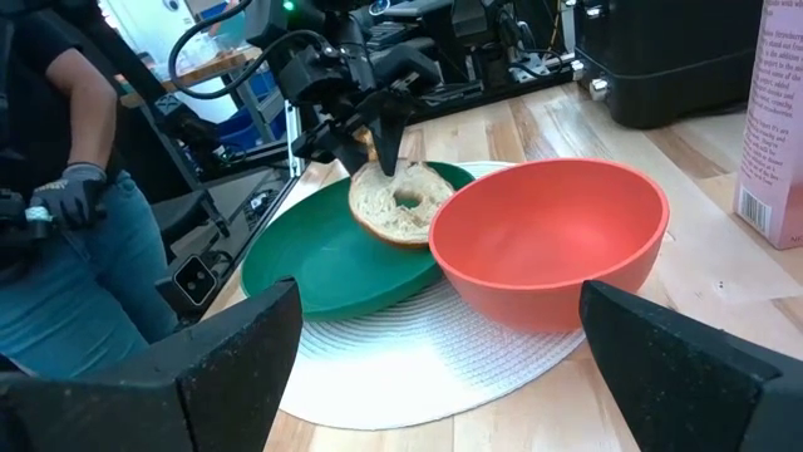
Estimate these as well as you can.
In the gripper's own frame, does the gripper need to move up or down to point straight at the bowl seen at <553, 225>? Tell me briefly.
Move down.
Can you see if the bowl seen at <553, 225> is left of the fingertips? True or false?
False.
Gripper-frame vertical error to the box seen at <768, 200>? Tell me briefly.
It's 2.1 centimetres down in the gripper's frame.
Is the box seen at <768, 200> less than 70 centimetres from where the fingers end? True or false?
True.
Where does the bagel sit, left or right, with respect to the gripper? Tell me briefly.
The answer is left.
